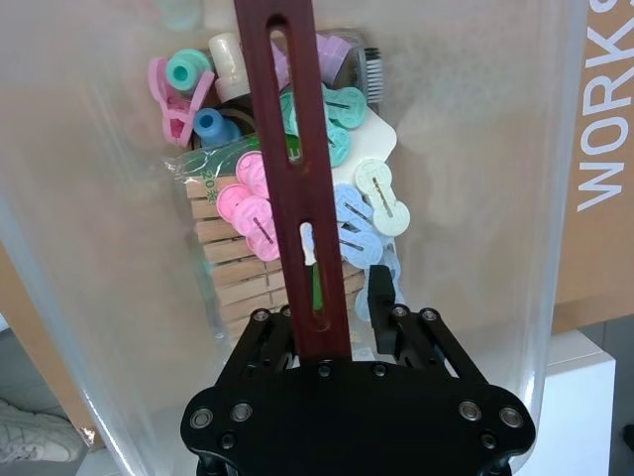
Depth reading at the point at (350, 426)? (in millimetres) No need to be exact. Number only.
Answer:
105
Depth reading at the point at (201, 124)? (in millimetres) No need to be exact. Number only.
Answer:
231
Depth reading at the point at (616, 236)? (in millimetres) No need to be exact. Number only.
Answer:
330
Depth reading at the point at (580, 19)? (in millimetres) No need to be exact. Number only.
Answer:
258
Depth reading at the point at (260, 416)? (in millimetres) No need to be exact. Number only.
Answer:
109
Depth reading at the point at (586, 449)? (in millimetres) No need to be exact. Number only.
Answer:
371
